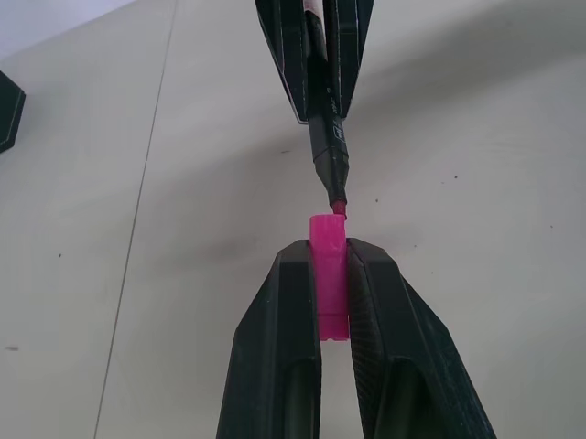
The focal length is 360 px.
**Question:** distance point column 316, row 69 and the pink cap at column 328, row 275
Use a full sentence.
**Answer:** Taking depth into account, point column 316, row 69 and the pink cap at column 328, row 275 are 2.7 inches apart.

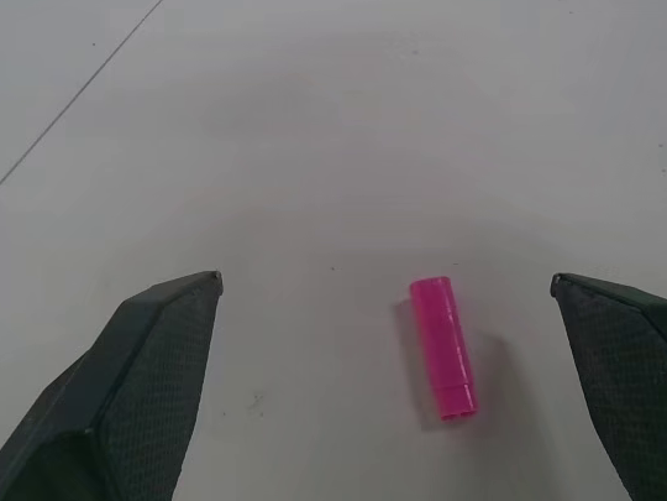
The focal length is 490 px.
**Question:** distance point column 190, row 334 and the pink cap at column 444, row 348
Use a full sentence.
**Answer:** Taking depth into account, point column 190, row 334 and the pink cap at column 444, row 348 are 2.2 inches apart.

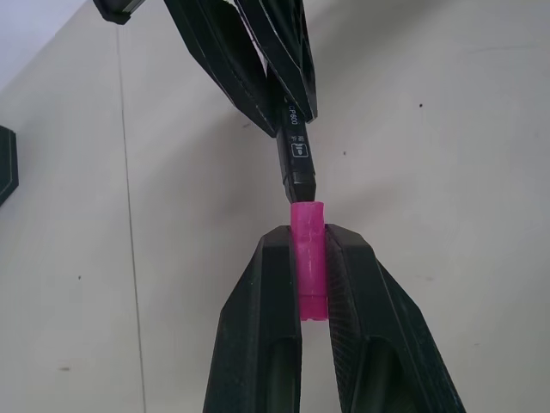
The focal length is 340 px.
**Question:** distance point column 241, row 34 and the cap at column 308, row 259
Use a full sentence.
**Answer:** Taking depth into account, point column 241, row 34 and the cap at column 308, row 259 are 3.0 inches apart.

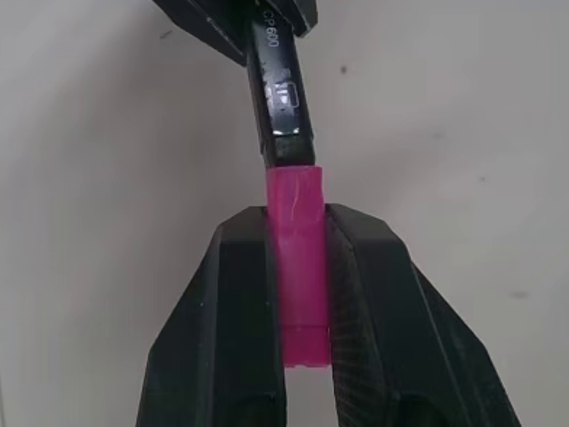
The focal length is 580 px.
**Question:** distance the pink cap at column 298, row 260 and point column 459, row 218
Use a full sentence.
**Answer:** Taking depth into account, the pink cap at column 298, row 260 and point column 459, row 218 are 2.7 inches apart.

